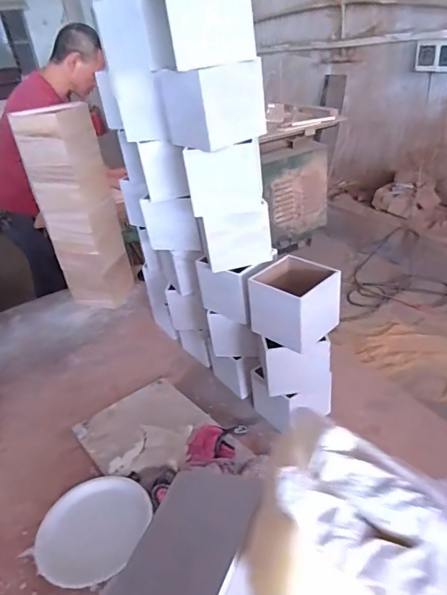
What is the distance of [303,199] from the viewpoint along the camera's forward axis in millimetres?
2683

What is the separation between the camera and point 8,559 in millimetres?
691

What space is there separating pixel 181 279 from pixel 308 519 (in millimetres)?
735

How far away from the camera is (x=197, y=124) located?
0.635 metres

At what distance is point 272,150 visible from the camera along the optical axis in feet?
8.412

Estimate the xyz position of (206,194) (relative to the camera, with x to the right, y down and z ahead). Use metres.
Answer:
(-0.028, -0.167, 0.701)

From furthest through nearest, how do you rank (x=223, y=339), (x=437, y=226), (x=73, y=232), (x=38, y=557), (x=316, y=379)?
1. (x=437, y=226)
2. (x=73, y=232)
3. (x=223, y=339)
4. (x=316, y=379)
5. (x=38, y=557)

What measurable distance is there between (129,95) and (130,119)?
0.130ft

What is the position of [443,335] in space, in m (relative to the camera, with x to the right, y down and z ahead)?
(1.057, 0.182, 2.070)

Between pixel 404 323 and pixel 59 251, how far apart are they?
173.1 cm

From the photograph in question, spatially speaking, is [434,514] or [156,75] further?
[156,75]

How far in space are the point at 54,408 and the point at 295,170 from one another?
6.716 ft

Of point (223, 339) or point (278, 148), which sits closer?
point (223, 339)

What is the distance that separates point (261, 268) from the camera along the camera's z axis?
76.1cm

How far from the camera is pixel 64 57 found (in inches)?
66.41

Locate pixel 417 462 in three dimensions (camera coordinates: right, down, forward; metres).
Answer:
(0.361, 0.307, 0.805)

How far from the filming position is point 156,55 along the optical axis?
0.670m

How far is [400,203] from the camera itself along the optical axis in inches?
104.20

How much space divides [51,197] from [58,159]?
4.73 inches

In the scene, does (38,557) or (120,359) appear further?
(120,359)

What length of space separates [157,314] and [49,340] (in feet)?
1.084

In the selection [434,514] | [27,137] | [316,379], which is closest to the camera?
[434,514]

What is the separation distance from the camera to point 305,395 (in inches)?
30.70
